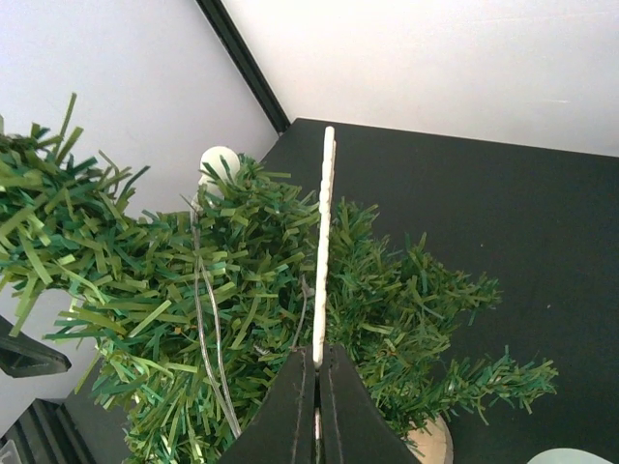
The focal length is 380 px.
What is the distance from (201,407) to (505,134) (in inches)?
22.58

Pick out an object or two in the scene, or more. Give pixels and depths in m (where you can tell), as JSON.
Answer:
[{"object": "snowflake", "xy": [324, 242]}, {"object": "branches", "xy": [193, 290], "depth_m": 0.122}]

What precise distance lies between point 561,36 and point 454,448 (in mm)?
451

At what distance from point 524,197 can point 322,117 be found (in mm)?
443

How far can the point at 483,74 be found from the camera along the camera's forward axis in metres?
0.501

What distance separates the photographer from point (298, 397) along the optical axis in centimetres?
6.6

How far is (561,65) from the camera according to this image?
432mm

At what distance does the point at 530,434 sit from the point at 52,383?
76.1cm

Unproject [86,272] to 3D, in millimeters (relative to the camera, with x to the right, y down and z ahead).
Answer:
(-56, 10, 96)

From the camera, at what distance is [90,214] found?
9.5cm

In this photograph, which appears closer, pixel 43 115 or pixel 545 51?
pixel 545 51

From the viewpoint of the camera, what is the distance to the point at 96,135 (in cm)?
63.5

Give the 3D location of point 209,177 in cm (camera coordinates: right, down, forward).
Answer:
(-3.7, -2.2, 14.6)

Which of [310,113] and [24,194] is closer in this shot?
[24,194]

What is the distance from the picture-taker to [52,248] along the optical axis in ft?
0.292

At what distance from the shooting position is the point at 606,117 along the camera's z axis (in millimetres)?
448

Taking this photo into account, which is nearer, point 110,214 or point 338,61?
point 110,214

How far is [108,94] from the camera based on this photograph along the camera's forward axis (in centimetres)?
63.1
